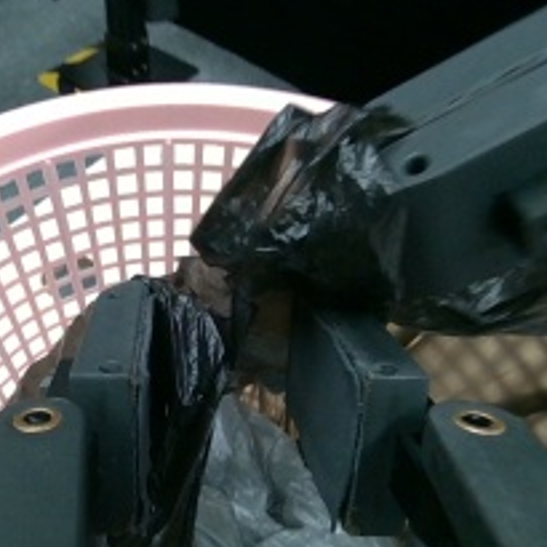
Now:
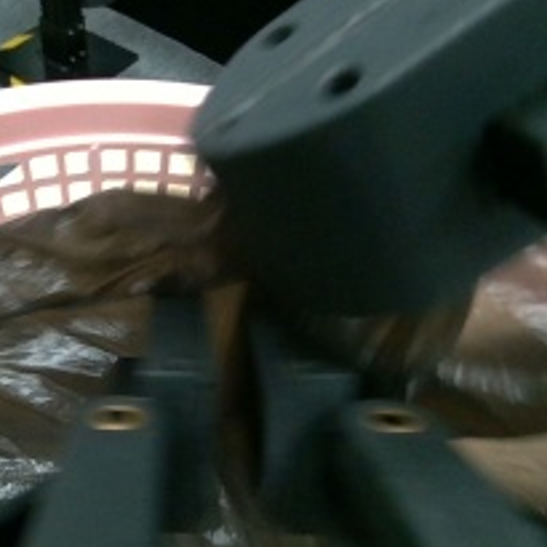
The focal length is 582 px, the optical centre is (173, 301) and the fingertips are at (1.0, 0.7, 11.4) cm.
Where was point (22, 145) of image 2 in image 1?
[106, 139]
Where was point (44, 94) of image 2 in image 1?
[126, 96]
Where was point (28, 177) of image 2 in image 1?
[111, 166]
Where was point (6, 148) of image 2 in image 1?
[93, 141]
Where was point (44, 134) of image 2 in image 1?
[125, 130]
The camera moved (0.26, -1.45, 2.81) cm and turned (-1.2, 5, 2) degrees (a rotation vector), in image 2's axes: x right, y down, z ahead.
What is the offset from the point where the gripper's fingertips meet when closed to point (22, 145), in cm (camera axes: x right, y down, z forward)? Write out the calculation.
Same point in image 1: (106, 139)
Lens distortion: small
With the camera's turn undone = (106, 139) rotated by (1.2, -5, -2) degrees = (47, 127)
Parallax in x = 47 − 22 = 25 px
Pixels from centre = 47 − 173 = -126 px
Depth = (focal length × move right − pixels from centre × move ahead) ÷ parallax = (582 × 0.26 − (-126) × 2.81) ÷ 25 = (151.32 − (-354.06)) ÷ 25 = 505.38 ÷ 25 = 20.2 cm
Right of the camera = (x − centre x) × depth ÷ focal length = (22 − 173) × 20.2 ÷ 582 = -5.2 cm
Down from the camera = (y − centre y) × depth ÷ focal length = (145 − 301) × 20.2 ÷ 582 = -5.4 cm
Offset = (right, down, depth) − fingertips = (-5.2, -5.4, 20.2) − (1.0, 0.7, 11.4) = (-6.2, -6.1, 8.8) cm
Is that point where the fingertips would close? no
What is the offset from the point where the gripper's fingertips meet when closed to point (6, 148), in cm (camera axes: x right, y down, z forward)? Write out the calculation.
Same point in image 1: (93, 141)
Lens distortion: small
With the camera's turn undone = (93, 141) rotated by (1.2, -5, -2) degrees = (34, 129)
Parallax in x = 34 − 6 = 28 px
Pixels from centre = 34 − 173 = -139 px
Depth = (focal length × move right − pixels from centre × move ahead) ÷ parallax = (582 × 0.26 − (-139) × 2.81) ÷ 28 = (151.32 − (-390.59)) ÷ 28 = 541.91 ÷ 28 = 19.4 cm
Right of the camera = (x − centre x) × depth ÷ focal length = (6 − 173) × 19.4 ÷ 582 = -5.6 cm
Down from the camera = (y − centre y) × depth ÷ focal length = (148 − 301) × 19.4 ÷ 582 = -5.1 cm
Offset = (right, down, depth) − fingertips = (-5.6, -5.1, 19.4) − (1.0, 0.7, 11.4) = (-6.6, -5.8, 8.0) cm
Is that point where the fingertips would close? no
